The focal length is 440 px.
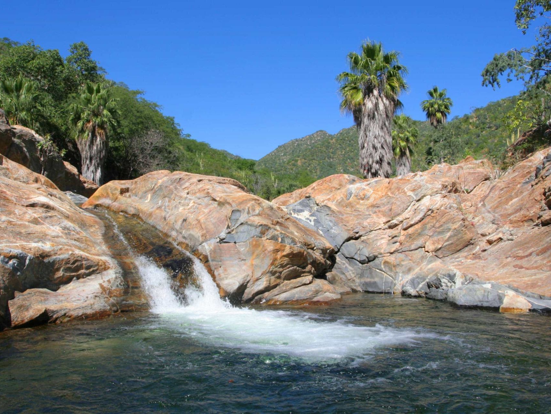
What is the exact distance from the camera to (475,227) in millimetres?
15014

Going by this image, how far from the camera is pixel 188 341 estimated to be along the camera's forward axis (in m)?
8.23

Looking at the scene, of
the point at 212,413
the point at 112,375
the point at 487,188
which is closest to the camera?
the point at 212,413

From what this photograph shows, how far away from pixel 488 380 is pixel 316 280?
7489mm

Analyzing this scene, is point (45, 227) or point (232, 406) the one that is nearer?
point (232, 406)

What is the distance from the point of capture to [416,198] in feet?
51.9

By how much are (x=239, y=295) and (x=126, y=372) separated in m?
5.74

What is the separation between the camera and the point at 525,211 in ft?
46.4

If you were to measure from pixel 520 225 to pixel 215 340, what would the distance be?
1068 cm

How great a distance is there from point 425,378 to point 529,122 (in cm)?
1581

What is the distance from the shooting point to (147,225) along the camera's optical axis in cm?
1497

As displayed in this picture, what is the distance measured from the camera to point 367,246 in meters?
15.6

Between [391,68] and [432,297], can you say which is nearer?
[432,297]

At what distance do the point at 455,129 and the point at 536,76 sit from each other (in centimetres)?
1680

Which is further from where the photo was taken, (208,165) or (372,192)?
(208,165)

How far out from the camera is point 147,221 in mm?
15299

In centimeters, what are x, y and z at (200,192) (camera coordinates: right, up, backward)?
(-256, 48, -1489)

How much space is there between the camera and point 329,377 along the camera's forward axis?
21.0ft

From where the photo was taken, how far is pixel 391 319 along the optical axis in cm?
1046

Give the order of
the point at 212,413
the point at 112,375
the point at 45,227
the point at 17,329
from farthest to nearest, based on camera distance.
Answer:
the point at 45,227 → the point at 17,329 → the point at 112,375 → the point at 212,413

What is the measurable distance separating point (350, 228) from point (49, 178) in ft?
52.2

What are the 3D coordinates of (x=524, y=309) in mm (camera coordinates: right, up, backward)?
(6061, -2492, -10842)

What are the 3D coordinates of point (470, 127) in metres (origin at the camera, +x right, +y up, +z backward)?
(25.37, 10.38, -57.80)
